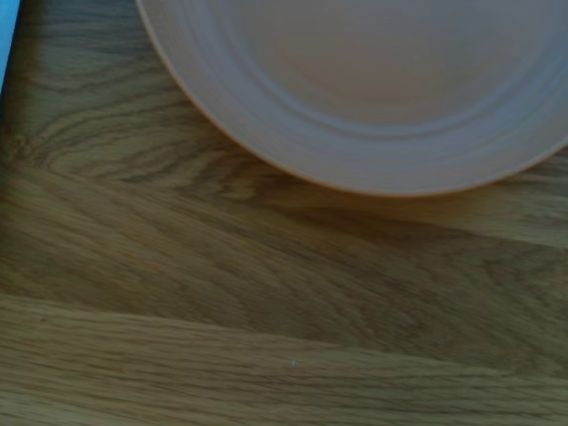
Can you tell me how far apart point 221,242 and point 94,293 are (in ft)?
0.176

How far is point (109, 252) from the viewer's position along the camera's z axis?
21.8cm

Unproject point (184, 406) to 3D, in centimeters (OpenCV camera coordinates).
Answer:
(-3.9, 7.6, 21.4)

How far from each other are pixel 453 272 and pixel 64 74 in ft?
0.572

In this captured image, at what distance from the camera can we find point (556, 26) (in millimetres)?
218

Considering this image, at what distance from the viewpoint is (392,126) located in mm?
217

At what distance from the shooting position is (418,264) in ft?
0.711

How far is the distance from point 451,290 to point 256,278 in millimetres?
77

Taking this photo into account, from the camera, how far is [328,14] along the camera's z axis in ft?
0.720

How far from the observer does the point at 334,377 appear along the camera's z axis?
0.703 feet

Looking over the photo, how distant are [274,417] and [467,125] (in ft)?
0.449

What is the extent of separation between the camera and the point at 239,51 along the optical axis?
0.711 feet

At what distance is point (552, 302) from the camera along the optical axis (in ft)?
0.708

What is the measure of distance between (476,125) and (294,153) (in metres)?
0.072

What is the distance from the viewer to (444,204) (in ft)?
0.716

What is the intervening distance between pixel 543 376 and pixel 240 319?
121 millimetres

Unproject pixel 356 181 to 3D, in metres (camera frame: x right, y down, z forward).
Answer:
(0.028, -0.012, 0.205)

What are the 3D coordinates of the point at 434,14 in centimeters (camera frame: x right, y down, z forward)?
(6.0, -8.0, 22.0)
